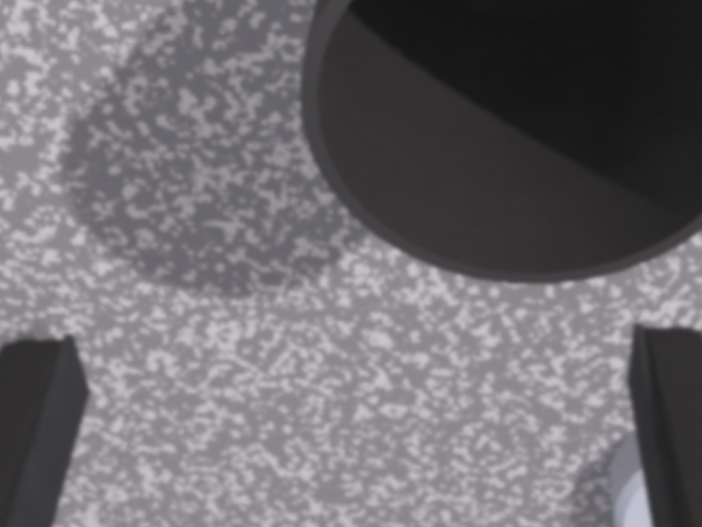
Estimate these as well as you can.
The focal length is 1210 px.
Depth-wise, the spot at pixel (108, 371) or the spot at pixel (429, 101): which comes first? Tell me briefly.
The nearer one is the spot at pixel (429, 101).
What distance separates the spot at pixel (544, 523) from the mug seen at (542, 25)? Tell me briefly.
About 0.222 metres apart.
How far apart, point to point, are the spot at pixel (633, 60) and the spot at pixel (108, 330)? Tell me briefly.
That's roughly 0.203 metres.
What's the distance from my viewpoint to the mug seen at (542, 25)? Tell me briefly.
About 0.296 metres.
